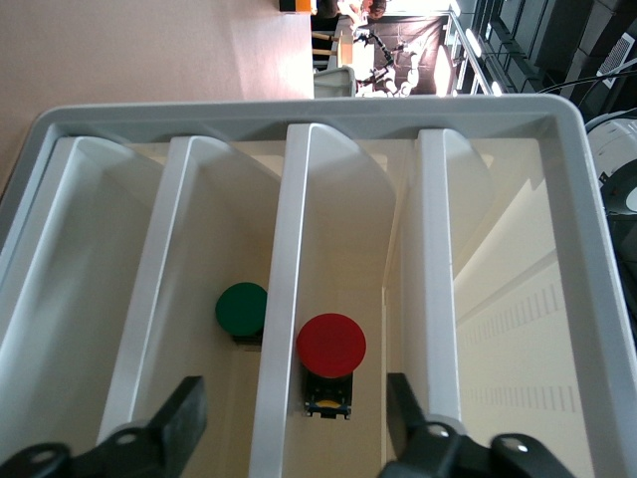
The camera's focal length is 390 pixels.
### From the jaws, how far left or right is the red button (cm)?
1.5 centimeters right

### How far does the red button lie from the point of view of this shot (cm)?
21.7 centimeters

